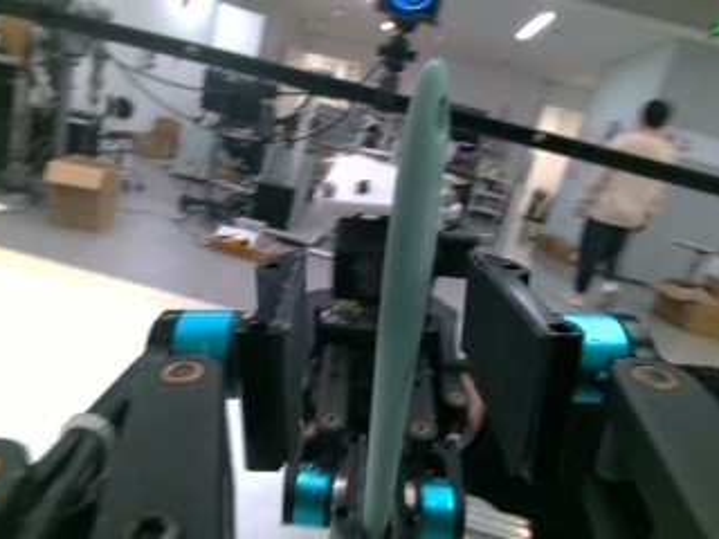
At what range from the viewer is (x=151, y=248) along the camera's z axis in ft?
8.484

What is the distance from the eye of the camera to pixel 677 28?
464.0cm

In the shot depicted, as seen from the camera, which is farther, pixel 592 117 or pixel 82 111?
pixel 592 117

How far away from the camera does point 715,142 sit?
15.464 feet

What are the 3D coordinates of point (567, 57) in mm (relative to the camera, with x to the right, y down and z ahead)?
(2088, -2141, 4956)

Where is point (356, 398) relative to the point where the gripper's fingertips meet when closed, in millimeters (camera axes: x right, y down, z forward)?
(-7, 42, 68)

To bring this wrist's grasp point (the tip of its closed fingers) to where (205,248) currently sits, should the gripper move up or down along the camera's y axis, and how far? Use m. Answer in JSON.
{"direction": "up", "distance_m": 0.133}

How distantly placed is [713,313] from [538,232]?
170.7cm

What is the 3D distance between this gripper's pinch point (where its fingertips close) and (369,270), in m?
0.084

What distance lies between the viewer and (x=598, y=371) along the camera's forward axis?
7.8 centimetres

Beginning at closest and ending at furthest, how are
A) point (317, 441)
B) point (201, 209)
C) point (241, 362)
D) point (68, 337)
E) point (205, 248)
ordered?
point (241, 362)
point (317, 441)
point (68, 337)
point (205, 248)
point (201, 209)

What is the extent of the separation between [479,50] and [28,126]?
417.8 centimetres

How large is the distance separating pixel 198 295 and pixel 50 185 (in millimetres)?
1118

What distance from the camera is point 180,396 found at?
63 millimetres

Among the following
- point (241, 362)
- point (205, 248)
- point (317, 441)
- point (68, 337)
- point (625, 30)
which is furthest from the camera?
point (625, 30)

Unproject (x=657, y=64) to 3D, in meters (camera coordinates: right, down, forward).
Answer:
(2.849, -1.973, 4.747)

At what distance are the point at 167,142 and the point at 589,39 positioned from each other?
13.729ft

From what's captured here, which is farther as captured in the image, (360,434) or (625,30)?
(625,30)

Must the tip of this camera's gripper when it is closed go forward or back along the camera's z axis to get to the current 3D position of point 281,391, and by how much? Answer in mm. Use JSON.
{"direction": "back", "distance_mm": 32}

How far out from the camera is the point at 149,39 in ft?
3.401

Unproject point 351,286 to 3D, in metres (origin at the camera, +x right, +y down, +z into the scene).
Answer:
(-0.003, 0.007, 0.200)

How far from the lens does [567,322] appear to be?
7.7 cm

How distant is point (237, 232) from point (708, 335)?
369.9cm

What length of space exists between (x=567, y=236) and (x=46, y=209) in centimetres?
458.9

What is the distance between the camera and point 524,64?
504.6 cm

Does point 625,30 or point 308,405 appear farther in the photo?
point 625,30

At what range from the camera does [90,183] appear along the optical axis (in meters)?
2.505
